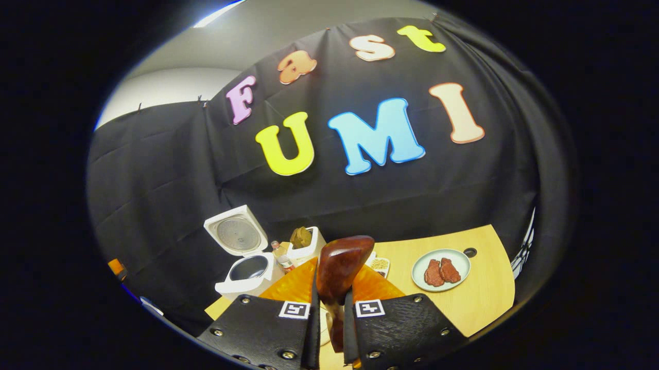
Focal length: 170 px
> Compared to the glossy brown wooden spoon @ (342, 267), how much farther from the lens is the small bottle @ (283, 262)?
0.489 m
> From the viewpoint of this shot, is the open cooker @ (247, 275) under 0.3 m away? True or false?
false
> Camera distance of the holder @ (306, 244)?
0.584 m
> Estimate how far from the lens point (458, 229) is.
0.572 m
